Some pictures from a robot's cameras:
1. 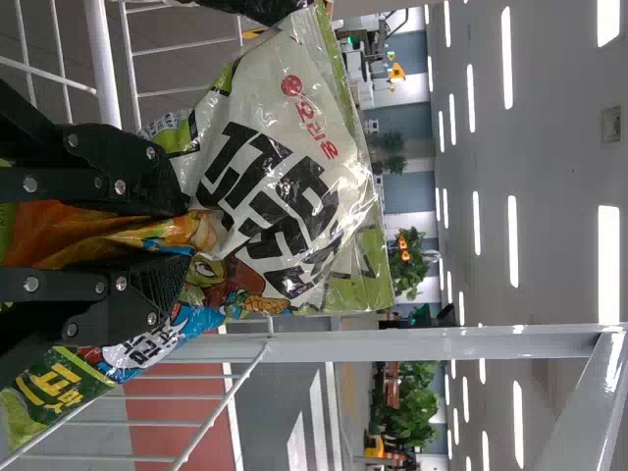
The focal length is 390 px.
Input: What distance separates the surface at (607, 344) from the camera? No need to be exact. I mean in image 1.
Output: 0.20 meters
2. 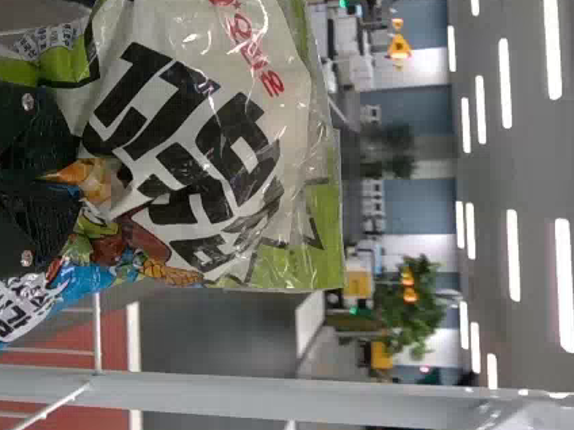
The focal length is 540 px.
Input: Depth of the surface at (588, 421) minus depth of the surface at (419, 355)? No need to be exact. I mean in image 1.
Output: -0.10 meters
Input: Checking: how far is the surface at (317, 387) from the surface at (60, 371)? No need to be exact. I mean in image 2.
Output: 0.14 meters
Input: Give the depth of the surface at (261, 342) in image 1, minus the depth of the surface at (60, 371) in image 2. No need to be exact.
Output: -0.04 meters
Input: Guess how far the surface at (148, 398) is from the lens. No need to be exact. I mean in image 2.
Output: 0.28 meters
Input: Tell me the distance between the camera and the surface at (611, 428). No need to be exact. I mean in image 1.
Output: 0.14 meters
